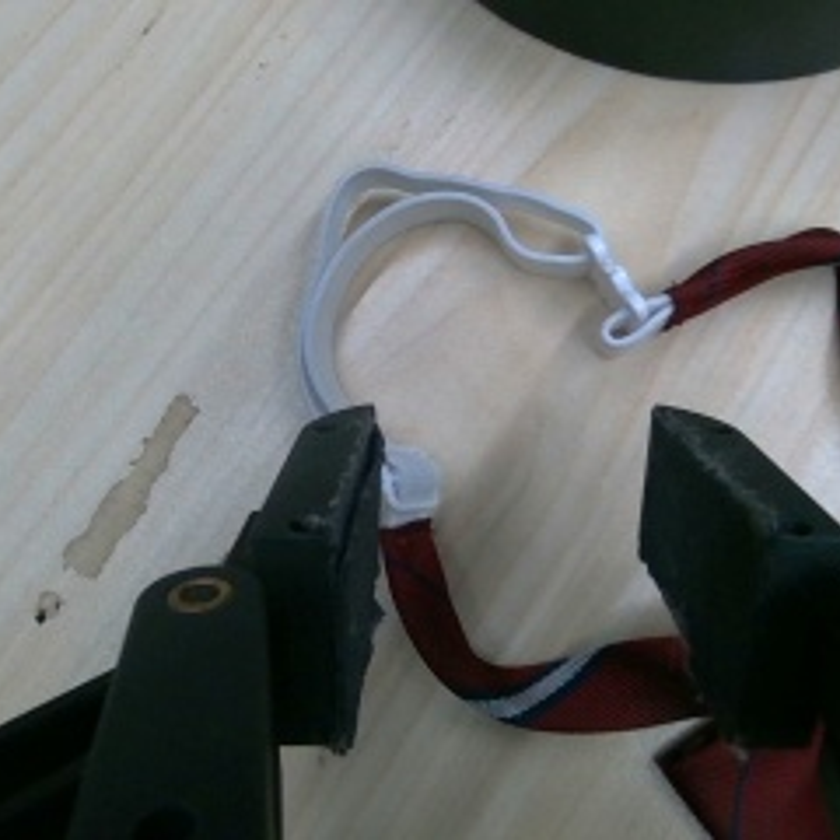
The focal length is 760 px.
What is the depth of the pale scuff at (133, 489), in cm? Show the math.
Physical size ≈ 3.9 cm
Opposite edges: (73, 572), (195, 405)
Size in pixels = √((195 − 73)² + (572 − 405)²) = 207 px
Distance = focal length × physical size / size in pixels = 760 × 3.9 / 207 = 14.3 cm
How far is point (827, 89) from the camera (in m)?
0.14
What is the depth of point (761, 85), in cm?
14.6
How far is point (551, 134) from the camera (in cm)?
14.8
